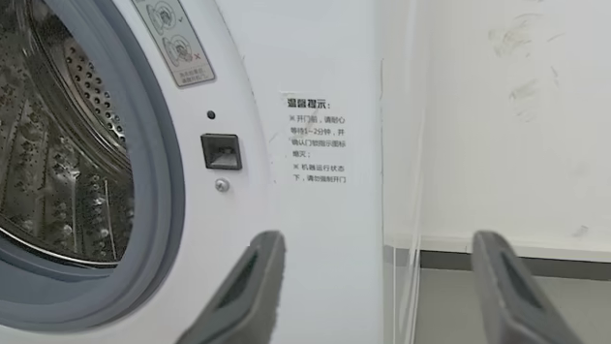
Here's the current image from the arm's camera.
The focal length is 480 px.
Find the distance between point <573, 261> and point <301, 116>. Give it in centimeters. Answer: 79.9 cm
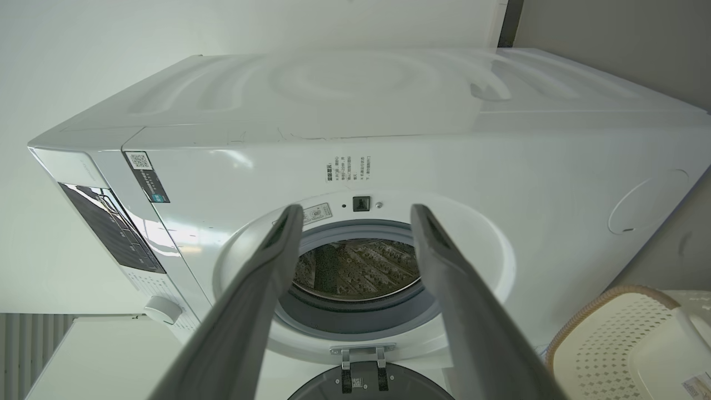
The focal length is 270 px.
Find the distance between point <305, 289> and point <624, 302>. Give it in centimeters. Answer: 54.0 cm
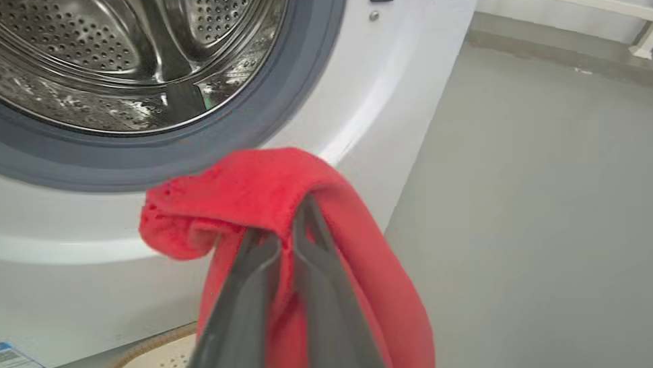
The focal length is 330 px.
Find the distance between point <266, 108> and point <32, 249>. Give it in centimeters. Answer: 26.7 cm
